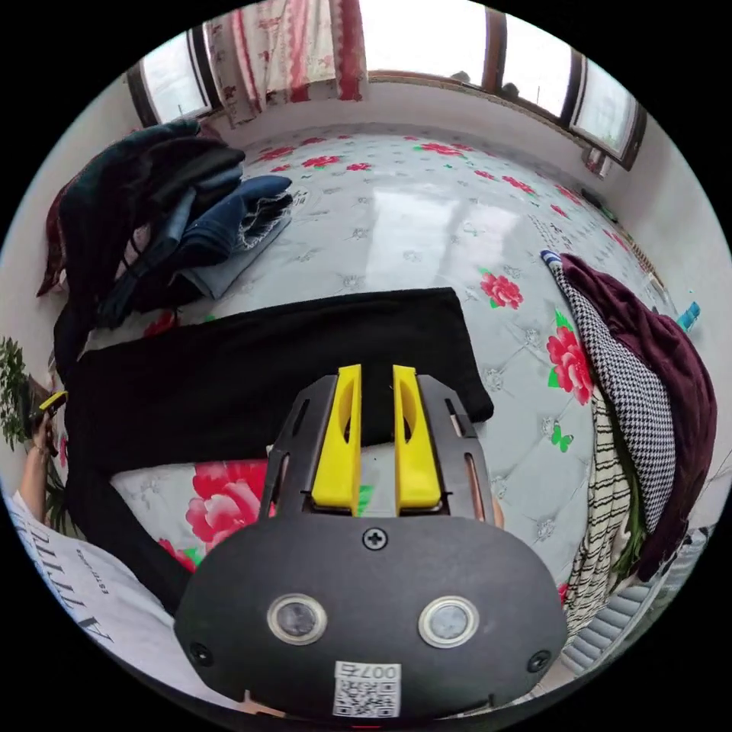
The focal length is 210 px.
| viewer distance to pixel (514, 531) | 198 mm |
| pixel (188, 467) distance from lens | 232 mm |
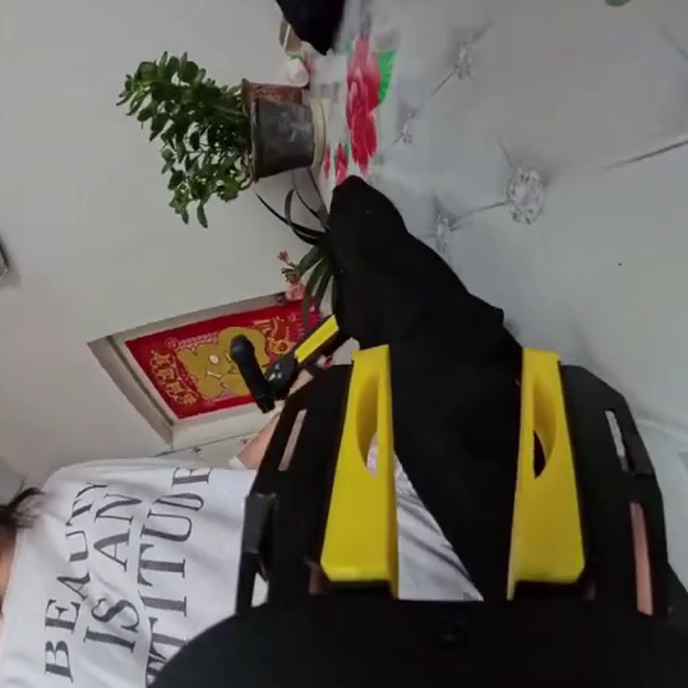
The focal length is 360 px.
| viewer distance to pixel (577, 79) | 119 mm |
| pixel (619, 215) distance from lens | 118 mm |
